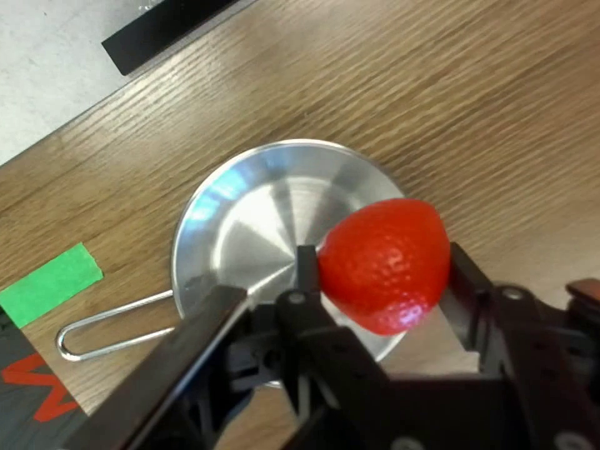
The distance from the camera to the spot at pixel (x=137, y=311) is 11 inches.
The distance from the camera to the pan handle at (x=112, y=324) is 11 inches.
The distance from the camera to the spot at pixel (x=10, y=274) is 11 inches.
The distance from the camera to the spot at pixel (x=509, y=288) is 5 inches.
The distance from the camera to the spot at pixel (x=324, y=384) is 4 inches.
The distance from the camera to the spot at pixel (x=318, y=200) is 11 inches.
